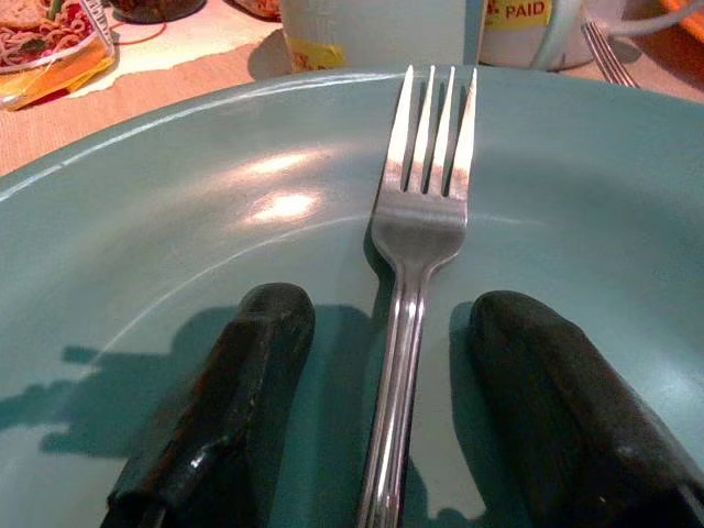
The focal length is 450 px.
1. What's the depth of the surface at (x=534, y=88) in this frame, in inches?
4.9 inches
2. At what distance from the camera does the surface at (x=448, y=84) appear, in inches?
5.1 inches
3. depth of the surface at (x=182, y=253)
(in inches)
4.7 inches
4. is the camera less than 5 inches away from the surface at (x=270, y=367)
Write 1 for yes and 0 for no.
1
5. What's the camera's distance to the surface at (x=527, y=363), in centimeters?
7.5 centimeters
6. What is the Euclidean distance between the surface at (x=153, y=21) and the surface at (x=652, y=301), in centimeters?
28.2 centimeters
